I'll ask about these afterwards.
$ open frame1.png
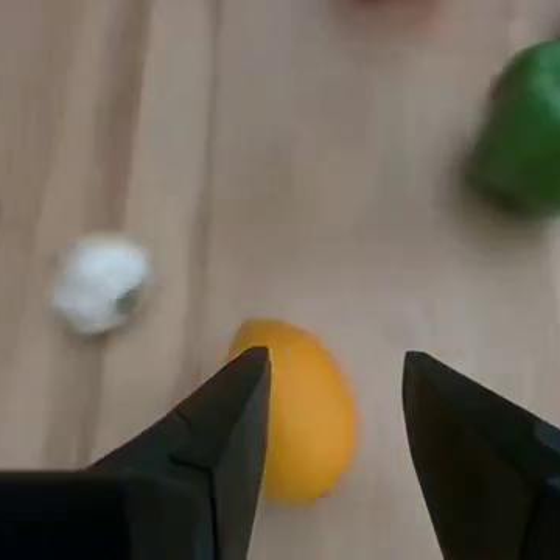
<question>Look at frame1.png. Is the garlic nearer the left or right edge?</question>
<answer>left</answer>
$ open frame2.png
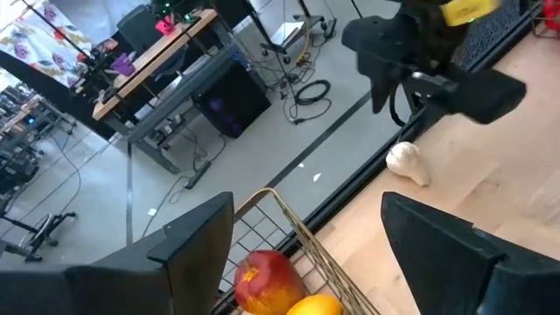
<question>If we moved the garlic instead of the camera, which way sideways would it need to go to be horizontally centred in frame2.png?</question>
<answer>left</answer>
